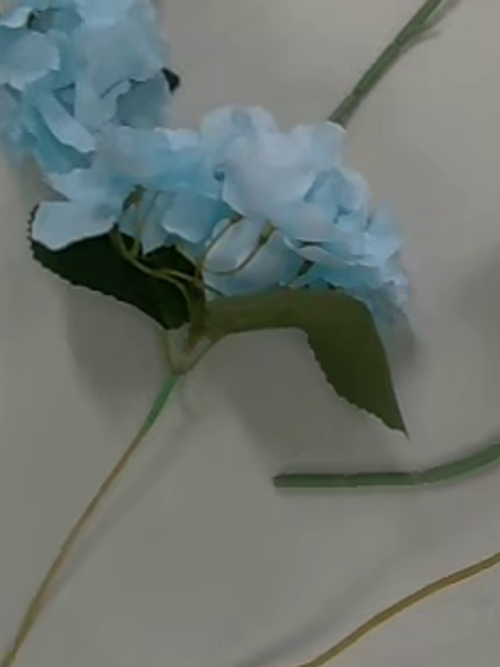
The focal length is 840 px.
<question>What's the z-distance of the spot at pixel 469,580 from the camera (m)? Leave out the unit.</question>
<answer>0.325</answer>
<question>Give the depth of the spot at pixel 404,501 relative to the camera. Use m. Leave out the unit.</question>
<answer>0.342</answer>
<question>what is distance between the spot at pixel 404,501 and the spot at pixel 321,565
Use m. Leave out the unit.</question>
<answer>0.042</answer>
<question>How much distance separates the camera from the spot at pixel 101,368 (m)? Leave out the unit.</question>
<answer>0.423</answer>
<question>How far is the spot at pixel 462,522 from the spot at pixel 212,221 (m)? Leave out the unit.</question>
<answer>0.153</answer>
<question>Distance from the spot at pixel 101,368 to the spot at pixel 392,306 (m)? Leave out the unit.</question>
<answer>0.153</answer>
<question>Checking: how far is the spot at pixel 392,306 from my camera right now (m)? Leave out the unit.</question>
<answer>0.351</answer>
